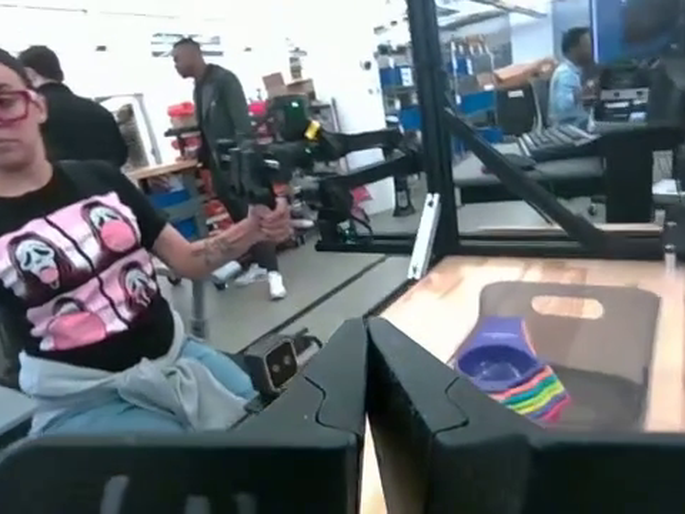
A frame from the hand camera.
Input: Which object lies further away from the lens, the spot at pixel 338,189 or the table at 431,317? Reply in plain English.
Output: Looks like the spot at pixel 338,189.
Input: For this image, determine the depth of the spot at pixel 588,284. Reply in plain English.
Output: Estimated at 0.593 meters.
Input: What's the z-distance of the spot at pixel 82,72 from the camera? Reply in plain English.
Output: Around 3.845 meters.
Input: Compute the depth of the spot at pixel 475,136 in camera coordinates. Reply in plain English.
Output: It's roughly 0.680 meters from the lens.
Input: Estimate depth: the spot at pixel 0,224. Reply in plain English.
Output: 0.697 meters from the camera.
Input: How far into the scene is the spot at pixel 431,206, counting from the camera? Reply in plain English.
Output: About 0.735 meters from the camera.
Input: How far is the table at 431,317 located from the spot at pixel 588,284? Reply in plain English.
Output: I'd say 0.204 meters.
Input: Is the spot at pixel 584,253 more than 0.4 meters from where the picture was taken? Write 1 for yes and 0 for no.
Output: 1
